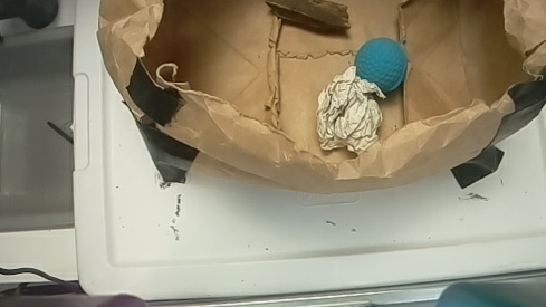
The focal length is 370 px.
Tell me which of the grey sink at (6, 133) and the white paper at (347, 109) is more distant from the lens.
grey sink
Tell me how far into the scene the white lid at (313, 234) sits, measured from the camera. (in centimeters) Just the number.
28.4
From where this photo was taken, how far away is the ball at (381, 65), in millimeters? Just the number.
261
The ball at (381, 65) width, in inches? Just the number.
1.5
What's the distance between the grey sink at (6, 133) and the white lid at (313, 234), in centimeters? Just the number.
28.9
